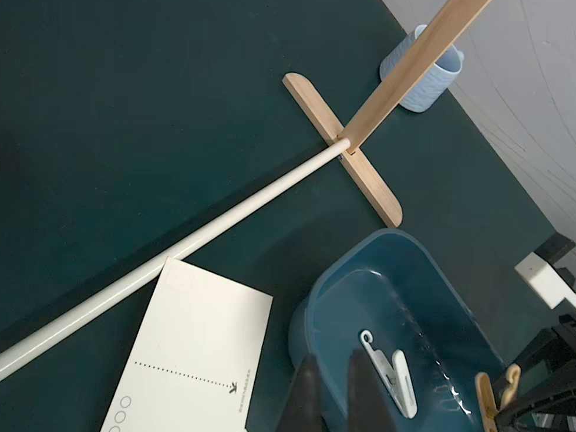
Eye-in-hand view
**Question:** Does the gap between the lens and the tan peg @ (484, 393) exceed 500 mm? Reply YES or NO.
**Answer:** NO

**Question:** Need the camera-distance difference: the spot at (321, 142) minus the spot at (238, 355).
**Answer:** 132 mm

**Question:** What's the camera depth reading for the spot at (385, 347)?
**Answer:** 403 mm

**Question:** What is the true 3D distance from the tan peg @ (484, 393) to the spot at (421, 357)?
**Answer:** 81 mm

